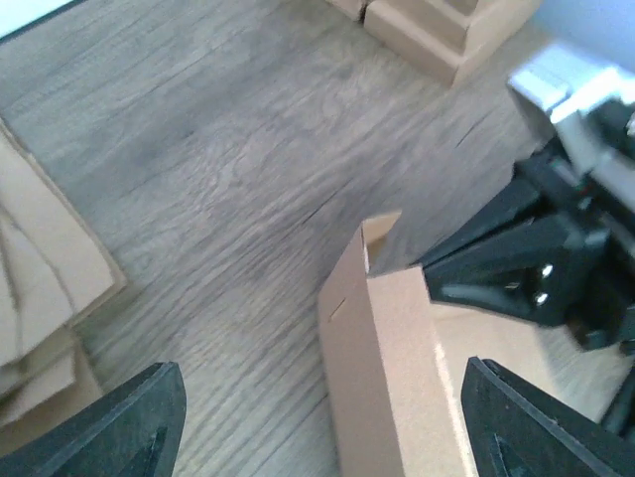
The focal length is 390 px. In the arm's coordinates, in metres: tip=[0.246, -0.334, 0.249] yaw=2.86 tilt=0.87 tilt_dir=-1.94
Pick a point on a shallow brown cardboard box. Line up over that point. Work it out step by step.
Shallow brown cardboard box: at (398, 350)
Spot straight below the gripper: (294, 408)
Gap right in the picture ≈ 0.046 m
Gap up in the picture ≈ 0.023 m
Picture right, in the arm's axes = (cos(yaw), sin(yaw)) = (cos(2.86), sin(2.86)) = (-0.961, 0.278)
Picture up, in the arm's axes = (-sin(yaw), cos(yaw)) = (-0.278, -0.961)
Move = gap right × picture right + gap up × picture up = 0.046 × (-0.961, 0.278) + 0.023 × (-0.278, -0.961) = (-0.051, -0.009) m
Target = tip + move = (0.246, -0.334) + (-0.051, -0.009) = (0.195, -0.343) m
Distance to move = √((-0.051)² + (-0.009)²) = 0.052 m
Lined up before moving (within 0.02 m)? 0.052 ≥ 0.02, so no
